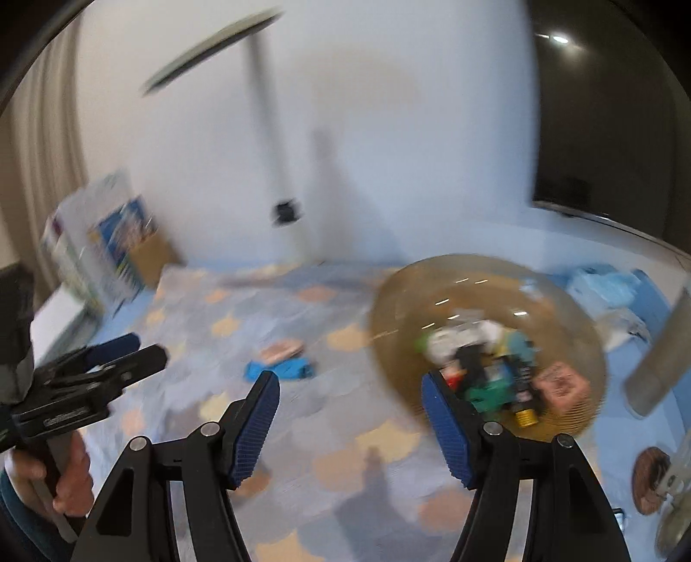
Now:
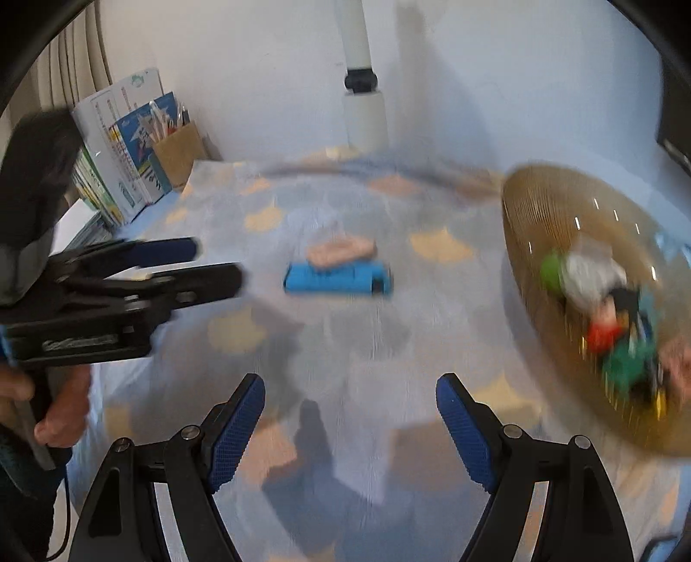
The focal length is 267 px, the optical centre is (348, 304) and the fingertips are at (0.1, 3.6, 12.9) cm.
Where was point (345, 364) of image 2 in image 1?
[287, 423]
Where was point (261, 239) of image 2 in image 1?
[225, 343]
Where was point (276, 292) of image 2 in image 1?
[239, 382]
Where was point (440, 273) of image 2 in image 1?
[347, 358]
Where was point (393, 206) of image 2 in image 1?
[315, 310]
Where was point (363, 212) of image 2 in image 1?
[294, 318]
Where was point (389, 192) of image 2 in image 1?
[312, 298]
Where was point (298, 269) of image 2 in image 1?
[254, 366]
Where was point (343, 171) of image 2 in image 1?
[279, 284]
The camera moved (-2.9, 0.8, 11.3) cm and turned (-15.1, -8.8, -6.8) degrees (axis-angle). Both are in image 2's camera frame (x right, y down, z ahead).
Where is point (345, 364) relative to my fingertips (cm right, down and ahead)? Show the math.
In image 1: (287, 423)
Lens distortion: too large to triangulate
Estimated depth: about 16.7 cm
Right of the camera = (x - centre x) * depth / focal length = (345 - 348) * 16.7 / 267 = -0.2 cm
Down from the camera = (y - centre y) * depth / focal length = (364 - 304) * 16.7 / 267 = 3.8 cm
From the fingertips = (right, down, depth) - fingertips = (-0.2, 3.8, 16.7) - (0.1, 3.6, 12.9) = (-0.3, 0.2, 3.8) cm
Between the fingers? no
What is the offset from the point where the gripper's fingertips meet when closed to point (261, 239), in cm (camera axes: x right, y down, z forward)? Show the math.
In image 1: (225, 343)
Lens distortion: too large to triangulate
Estimated depth: about 25.7 cm
Right of the camera: about -8.8 cm
Down from the camera: about -6.6 cm
From the fingertips = (right, down, depth) - fingertips = (-8.8, -6.6, 25.7) - (0.1, 3.6, 12.9) = (-8.9, -10.2, 12.8) cm
Between the fingers? no
